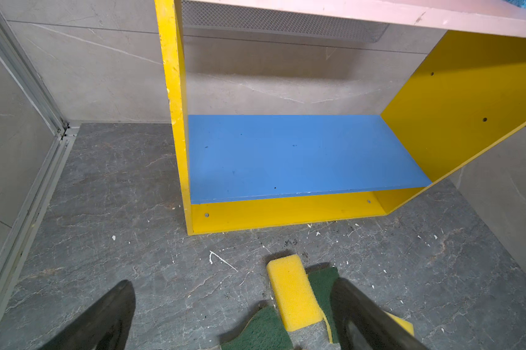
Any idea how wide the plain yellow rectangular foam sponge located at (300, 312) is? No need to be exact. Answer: ~7 centimetres
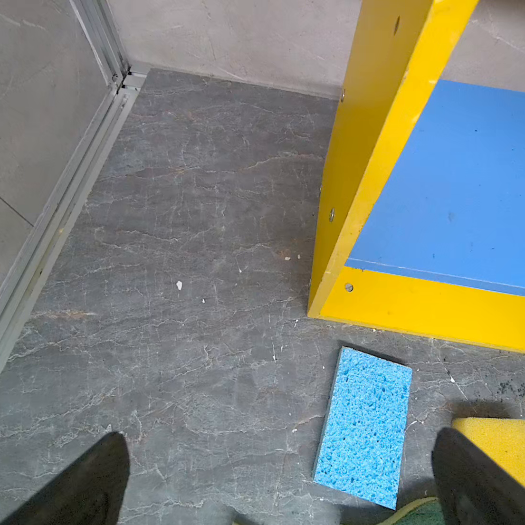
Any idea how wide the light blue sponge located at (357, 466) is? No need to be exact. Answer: ~8 centimetres
